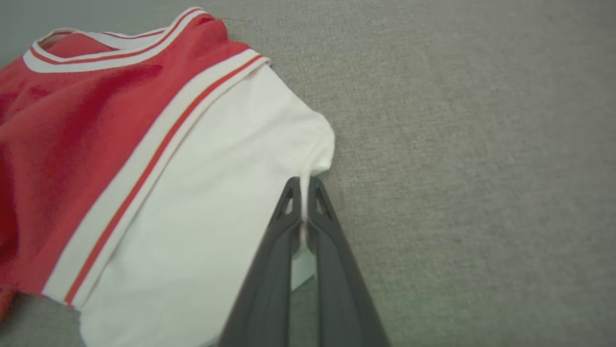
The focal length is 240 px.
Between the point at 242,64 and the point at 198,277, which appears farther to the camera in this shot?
the point at 242,64

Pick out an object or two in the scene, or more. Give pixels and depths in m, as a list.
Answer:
- sleeve (216, 192): 0.111 m

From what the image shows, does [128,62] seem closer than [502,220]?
No

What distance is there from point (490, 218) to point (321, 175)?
75 millimetres

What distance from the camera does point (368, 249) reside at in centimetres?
9.9

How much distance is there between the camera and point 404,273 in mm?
94

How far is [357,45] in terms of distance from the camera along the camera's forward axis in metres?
0.148

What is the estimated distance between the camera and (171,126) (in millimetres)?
118

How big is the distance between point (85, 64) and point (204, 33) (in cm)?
8.7

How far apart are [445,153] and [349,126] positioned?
48 millimetres

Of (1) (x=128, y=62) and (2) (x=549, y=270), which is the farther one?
(1) (x=128, y=62)

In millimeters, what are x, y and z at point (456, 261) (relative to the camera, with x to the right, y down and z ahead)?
(61, 37, 94)

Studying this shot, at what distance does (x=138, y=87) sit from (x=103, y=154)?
0.154 feet

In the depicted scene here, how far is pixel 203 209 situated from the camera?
0.108 metres

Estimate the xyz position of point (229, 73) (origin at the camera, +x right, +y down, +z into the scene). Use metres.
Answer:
(-0.044, -0.055, 0.133)

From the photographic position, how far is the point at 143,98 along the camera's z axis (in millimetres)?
128

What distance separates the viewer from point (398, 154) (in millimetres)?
114

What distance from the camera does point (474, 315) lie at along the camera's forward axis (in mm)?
86
